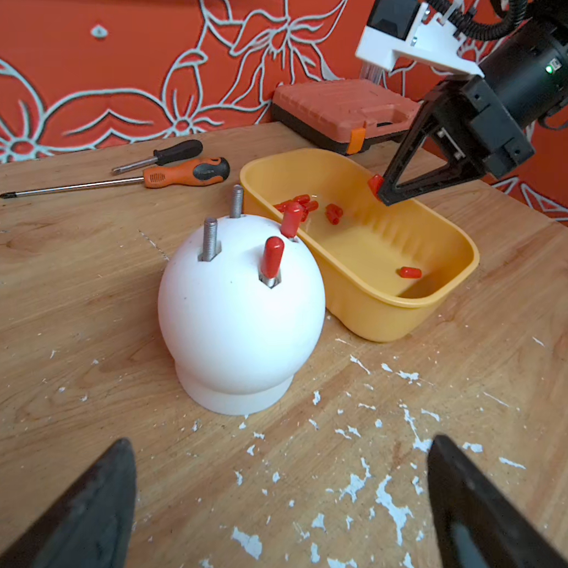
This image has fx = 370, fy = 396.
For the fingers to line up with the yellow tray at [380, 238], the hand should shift 12.6 cm right.
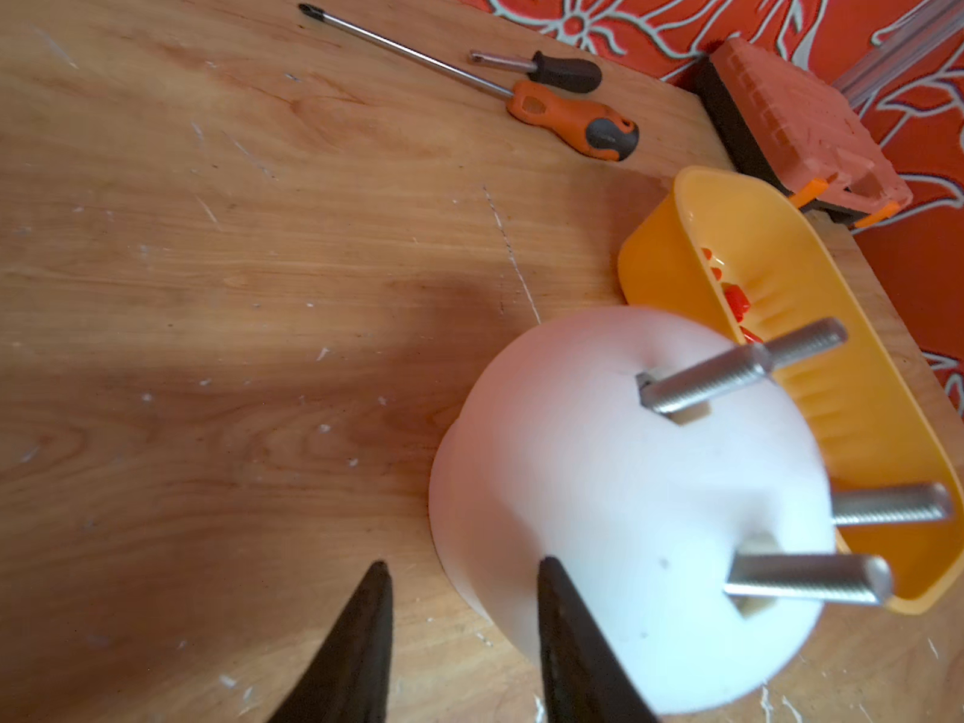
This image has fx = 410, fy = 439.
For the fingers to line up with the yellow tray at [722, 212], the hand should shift 19.8 cm right.
